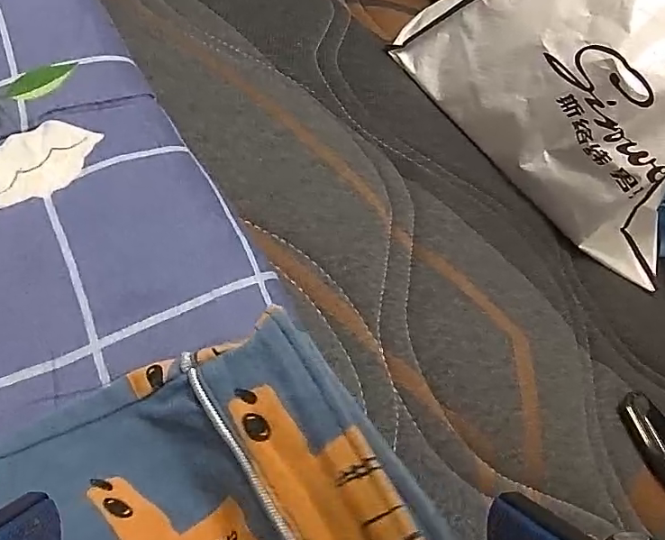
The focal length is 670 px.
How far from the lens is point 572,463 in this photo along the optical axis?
15.44 inches

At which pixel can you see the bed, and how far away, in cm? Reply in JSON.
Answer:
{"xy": [357, 150], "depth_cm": 47.3}

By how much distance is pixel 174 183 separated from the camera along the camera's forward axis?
262mm

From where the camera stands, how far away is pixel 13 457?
0.17 m

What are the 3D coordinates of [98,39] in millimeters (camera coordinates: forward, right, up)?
(293, -108, 111)

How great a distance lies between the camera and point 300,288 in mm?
352

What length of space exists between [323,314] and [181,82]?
176mm

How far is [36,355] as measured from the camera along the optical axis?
20.0 centimetres

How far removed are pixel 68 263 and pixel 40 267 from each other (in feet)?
0.03

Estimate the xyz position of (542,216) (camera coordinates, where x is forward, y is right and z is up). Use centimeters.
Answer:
(57.9, 18.7, 4.9)

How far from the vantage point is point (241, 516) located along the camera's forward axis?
0.614 ft

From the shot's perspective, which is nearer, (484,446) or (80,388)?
(80,388)

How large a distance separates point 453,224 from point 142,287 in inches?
11.62

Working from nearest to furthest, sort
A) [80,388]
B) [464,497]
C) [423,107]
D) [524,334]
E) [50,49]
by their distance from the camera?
[80,388] → [50,49] → [464,497] → [524,334] → [423,107]

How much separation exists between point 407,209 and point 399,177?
0.03 meters

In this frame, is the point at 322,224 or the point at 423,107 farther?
the point at 423,107

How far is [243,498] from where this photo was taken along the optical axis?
189mm

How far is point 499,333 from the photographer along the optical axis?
427 millimetres
